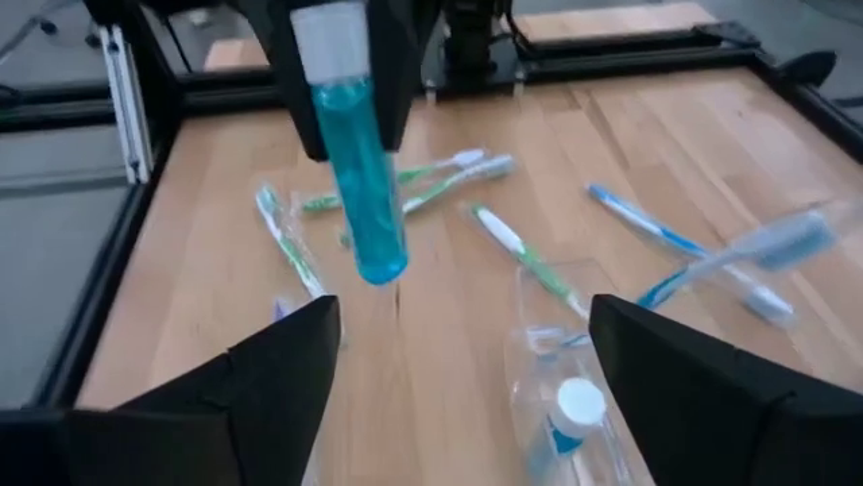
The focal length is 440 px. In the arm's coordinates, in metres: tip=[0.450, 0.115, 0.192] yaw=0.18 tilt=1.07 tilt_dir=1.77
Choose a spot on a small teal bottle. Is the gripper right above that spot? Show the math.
Small teal bottle: at (331, 31)
Spot straight below the gripper: below the picture
Gap right in the picture ≈ -0.037 m
Gap up in the picture ≈ 0.071 m
Picture right, in the arm's axes = (cos(yaw), sin(yaw)) = (cos(0.18), sin(0.18)) = (0.984, 0.179)
Picture up, in the arm's axes = (-sin(yaw), cos(yaw)) = (-0.179, 0.984)
Move = gap right × picture right + gap up × picture up = -0.037 × (0.984, 0.179) + 0.071 × (-0.179, 0.984) = (-0.049, 0.063) m
Goal = tip + move = (0.450, 0.115) + (-0.049, 0.063) = (0.401, 0.178) m
Distance to move = √((-0.049)² + 0.063²) = 0.080 m
Lined up (within 0.02 m)? 0.080 ≥ 0.02, so no
